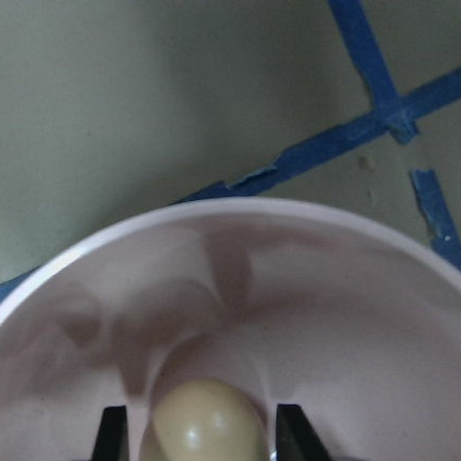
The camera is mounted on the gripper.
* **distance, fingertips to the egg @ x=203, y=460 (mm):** 16
